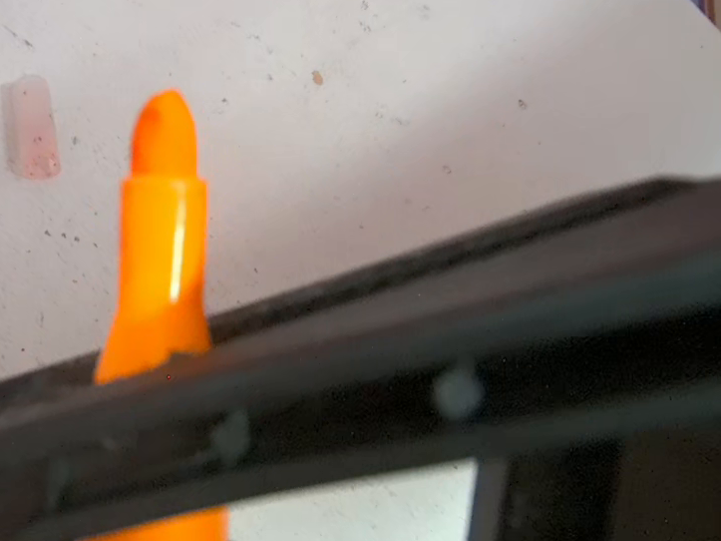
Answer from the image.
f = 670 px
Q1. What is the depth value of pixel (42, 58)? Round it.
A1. 27 centimetres

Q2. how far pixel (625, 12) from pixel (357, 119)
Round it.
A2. 24 centimetres

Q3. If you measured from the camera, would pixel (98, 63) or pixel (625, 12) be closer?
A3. pixel (98, 63)

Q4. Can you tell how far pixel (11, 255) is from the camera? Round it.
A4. 22 centimetres

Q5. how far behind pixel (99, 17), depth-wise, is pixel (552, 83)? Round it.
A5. 15 centimetres

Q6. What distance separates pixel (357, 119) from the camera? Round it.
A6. 35 centimetres

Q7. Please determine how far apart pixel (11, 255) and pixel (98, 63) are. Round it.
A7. 10 centimetres

